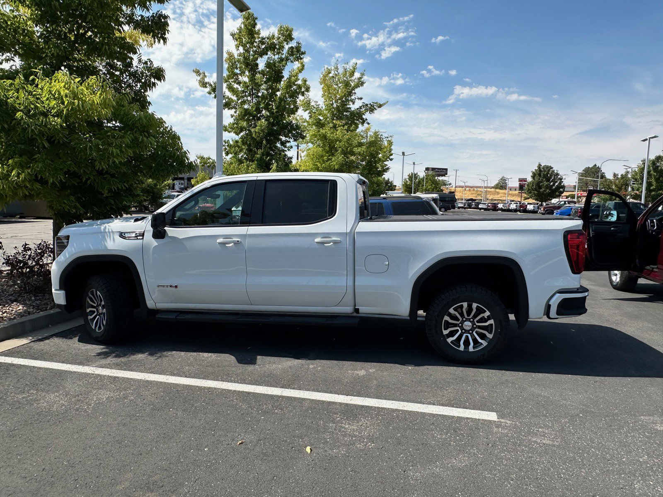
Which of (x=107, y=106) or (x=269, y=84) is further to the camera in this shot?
(x=269, y=84)

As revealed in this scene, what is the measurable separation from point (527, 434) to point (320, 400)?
5.19 feet

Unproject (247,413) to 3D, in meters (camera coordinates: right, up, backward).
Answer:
(-0.65, -1.28, -3.72)

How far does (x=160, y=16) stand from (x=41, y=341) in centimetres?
553

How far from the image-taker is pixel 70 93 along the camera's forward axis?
5.78m

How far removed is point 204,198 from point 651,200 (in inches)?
2046

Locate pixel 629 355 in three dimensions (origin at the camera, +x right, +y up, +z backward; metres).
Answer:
(3.21, -1.15, -5.17)

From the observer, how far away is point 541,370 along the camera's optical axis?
4699 mm

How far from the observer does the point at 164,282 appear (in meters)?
5.26

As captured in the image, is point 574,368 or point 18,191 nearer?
point 574,368

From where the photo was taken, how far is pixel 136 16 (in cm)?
786

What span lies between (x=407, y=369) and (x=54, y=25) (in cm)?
673

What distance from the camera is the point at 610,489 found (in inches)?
108

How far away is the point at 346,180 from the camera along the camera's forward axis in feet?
16.8

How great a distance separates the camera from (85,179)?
6.85 metres

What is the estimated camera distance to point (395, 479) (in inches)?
113

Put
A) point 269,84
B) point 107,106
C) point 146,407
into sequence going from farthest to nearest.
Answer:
1. point 269,84
2. point 107,106
3. point 146,407

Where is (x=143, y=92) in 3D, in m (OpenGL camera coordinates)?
(-3.12, 2.60, -8.00)

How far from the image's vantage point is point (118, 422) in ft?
11.7

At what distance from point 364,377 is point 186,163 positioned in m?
4.54

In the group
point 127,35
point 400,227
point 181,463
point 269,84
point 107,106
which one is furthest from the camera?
point 269,84

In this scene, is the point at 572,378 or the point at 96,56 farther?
the point at 96,56

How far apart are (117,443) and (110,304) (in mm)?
2364
